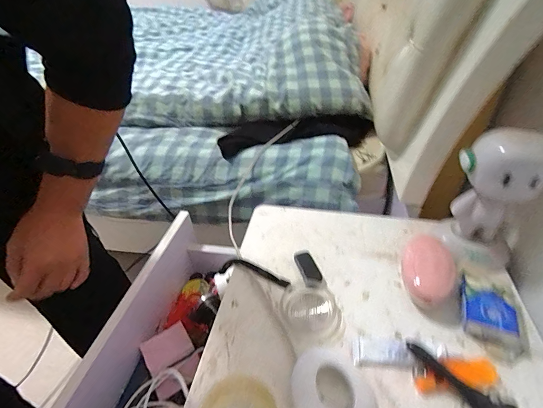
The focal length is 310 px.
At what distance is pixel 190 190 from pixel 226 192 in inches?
3.18

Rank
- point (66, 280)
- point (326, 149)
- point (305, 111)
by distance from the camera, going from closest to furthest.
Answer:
point (66, 280) < point (326, 149) < point (305, 111)

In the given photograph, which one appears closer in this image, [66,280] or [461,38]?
[461,38]

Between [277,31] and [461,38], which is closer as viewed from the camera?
[461,38]

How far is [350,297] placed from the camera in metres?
0.400

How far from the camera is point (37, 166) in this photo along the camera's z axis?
0.488 m

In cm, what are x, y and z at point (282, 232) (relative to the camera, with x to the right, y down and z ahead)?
(1.8, 4.6, 49.5)

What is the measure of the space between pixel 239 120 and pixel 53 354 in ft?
2.440

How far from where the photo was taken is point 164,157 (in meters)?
0.699

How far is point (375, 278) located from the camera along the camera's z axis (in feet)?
1.384

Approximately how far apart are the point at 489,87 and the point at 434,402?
391 millimetres

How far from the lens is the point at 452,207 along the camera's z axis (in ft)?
1.411

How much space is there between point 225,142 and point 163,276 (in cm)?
30.6

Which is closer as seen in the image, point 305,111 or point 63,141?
point 63,141

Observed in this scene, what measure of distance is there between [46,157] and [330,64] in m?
0.614

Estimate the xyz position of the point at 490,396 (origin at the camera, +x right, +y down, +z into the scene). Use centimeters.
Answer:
(21.9, 19.2, 29.9)

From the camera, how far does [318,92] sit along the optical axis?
2.368 feet

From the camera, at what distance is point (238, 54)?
4.148 ft

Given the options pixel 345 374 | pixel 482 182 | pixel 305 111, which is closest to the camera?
pixel 345 374

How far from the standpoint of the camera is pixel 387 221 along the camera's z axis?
0.511m

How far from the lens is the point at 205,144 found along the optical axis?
716mm

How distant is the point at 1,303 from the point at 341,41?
117.5cm

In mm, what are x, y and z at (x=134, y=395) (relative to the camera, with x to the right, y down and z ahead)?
(-178, 250, 419)
